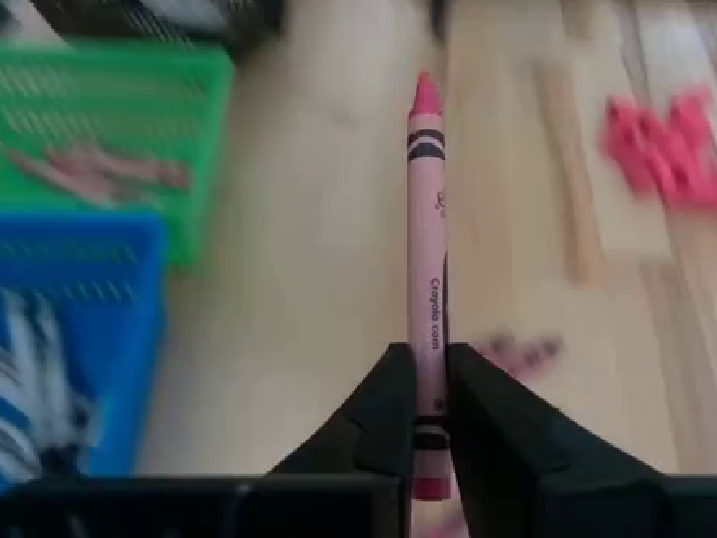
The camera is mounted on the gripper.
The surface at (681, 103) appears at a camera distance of 353 mm.
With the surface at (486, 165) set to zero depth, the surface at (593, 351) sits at -72 mm.
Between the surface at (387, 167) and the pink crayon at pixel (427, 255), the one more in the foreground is the pink crayon at pixel (427, 255).
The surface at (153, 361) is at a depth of 238 mm.
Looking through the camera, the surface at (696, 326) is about 261 mm away.
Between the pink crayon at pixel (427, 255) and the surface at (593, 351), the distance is 182 mm.
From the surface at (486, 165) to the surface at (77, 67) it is 237 mm.
